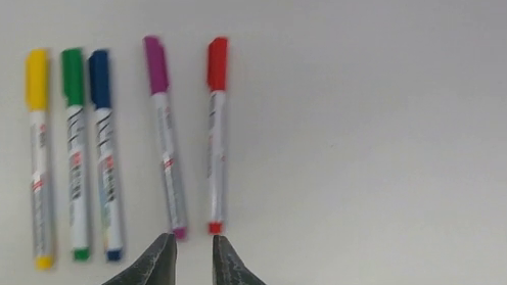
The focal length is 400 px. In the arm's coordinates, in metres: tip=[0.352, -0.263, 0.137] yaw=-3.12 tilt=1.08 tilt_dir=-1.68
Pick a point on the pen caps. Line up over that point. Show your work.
Pen caps: at (100, 78)
Spot straight below the gripper: (172, 259)
Gap right in the image ≈ -0.051 m
Gap up in the image ≈ 0.118 m
Image right, in the arm's axes = (cos(yaw), sin(yaw)) = (cos(-3.12), sin(-3.12)) = (-1.000, -0.022)
Image up, in the arm's axes = (-sin(yaw), cos(yaw)) = (0.022, -1.000)
Move = gap right × image right + gap up × image up = -0.051 × (-1.000, -0.022) + 0.118 × (0.022, -1.000) = (0.054, -0.117) m
Goal = tip + move = (0.352, -0.263) + (0.054, -0.117) = (0.406, -0.380) m
Length of the move = √(0.054² + (-0.117)²) = 0.129 m
Lined up before moving (within 0.02 m)? 0.129 ≥ 0.02, so no
